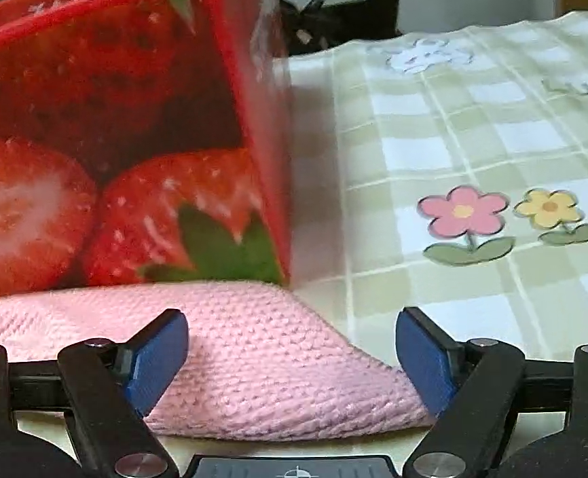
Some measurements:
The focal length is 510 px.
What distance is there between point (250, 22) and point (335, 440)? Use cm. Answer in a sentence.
I get 15.7 centimetres.

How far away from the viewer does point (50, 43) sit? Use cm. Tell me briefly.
13.8 centimetres.

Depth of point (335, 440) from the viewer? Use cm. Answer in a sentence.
I'd estimate 14.6 centimetres.

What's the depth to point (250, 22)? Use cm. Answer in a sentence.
The depth is 18.9 centimetres.

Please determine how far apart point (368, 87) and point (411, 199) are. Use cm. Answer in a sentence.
My estimate is 13.9 centimetres.

